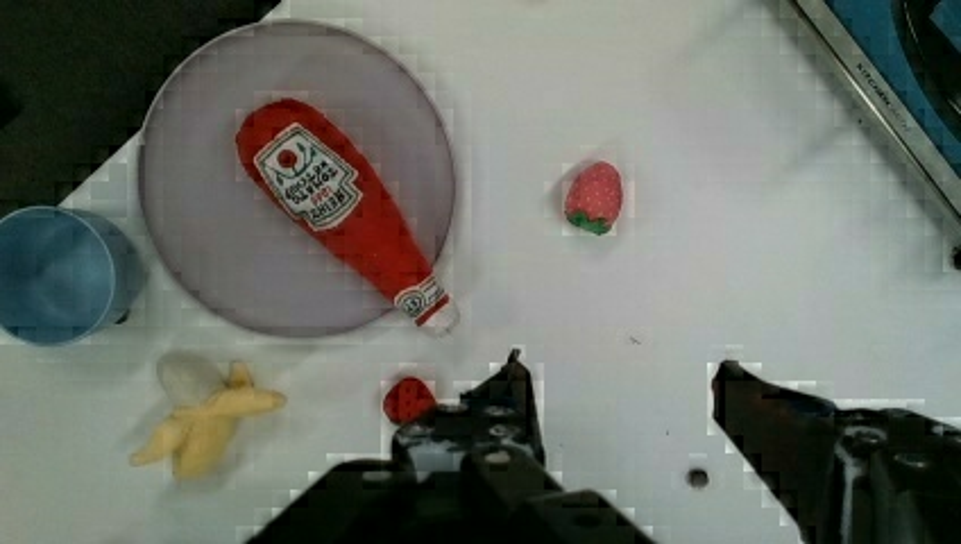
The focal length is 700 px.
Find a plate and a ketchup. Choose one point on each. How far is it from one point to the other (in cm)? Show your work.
Plate: pixel (205, 261), depth ≈ 53.3 cm
Ketchup: pixel (345, 223), depth ≈ 49.0 cm
Offset in the image plane ≈ 11.8 cm
Depth offset = 53.3 − 49.0 = 4.3 cm
Total distance = √(offset in the image plane² + depth offset²) = √(11.8² + 4.3²) = 12.6 cm
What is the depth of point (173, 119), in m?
0.521
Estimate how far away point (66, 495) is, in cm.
54.2
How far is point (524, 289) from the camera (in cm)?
54.7
